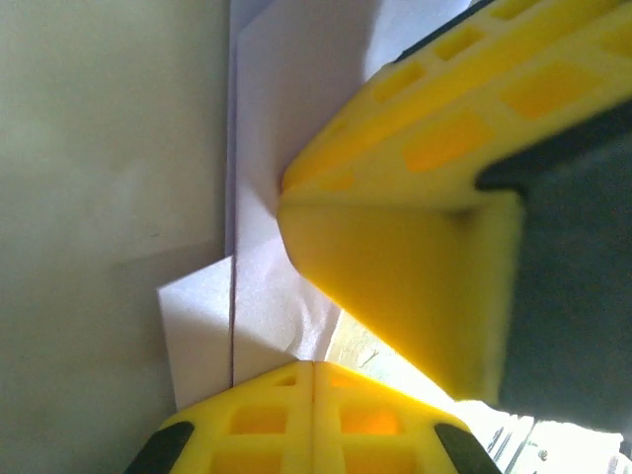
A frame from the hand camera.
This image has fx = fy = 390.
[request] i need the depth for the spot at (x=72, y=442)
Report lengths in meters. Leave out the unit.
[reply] 0.061
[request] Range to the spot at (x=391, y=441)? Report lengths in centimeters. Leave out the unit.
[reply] 6.0
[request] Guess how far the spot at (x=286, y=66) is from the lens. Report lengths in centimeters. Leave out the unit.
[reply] 7.7
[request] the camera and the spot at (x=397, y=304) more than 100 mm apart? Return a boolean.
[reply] False
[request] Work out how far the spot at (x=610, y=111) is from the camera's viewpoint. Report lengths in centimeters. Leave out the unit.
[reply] 3.4
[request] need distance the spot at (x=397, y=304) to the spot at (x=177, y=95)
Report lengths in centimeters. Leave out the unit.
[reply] 4.8
